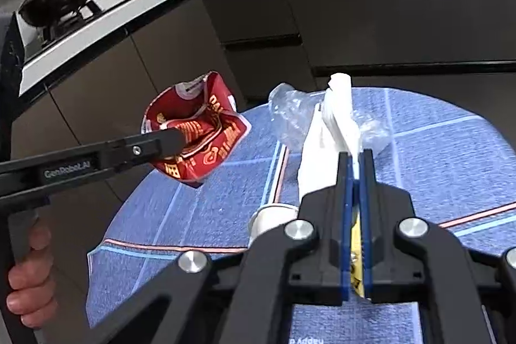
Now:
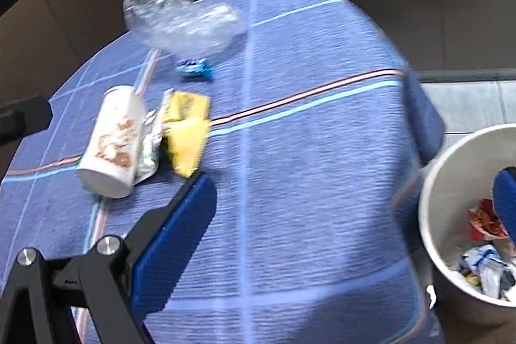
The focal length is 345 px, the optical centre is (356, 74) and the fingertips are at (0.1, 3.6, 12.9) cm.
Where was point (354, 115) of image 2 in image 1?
[511, 243]
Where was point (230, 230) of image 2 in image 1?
[406, 343]
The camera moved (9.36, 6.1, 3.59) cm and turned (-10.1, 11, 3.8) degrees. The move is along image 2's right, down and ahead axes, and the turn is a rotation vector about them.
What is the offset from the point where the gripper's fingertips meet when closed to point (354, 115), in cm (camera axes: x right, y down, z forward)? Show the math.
Match in image 1: (511, 243)
Lens distortion: too large to triangulate
Depth by eye: about 26.5 cm
Right of the camera = (x - centre x) * depth / focal length = (354 - 356) * 26.5 / 345 = -0.2 cm
Down from the camera = (y - centre y) * depth / focal length = (115 - 74) * 26.5 / 345 = 3.1 cm
From the fingertips = (right, down, depth) - fingertips = (-0.2, 3.1, 26.5) - (0.1, 3.6, 12.9) = (-0.3, -0.5, 13.6) cm
Is that point where the fingertips would close? no
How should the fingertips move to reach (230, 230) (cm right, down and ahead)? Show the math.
Match in image 1: (406, 343)
Lens distortion: too large to triangulate
Depth by eye: about 20.6 cm
Right of the camera: about -8.5 cm
Down from the camera: about 10.6 cm
From the fingertips = (right, down, depth) - fingertips = (-8.5, 10.6, 20.6) - (0.1, 3.6, 12.9) = (-8.6, 7.0, 7.7) cm
Is that point where the fingertips would close? no
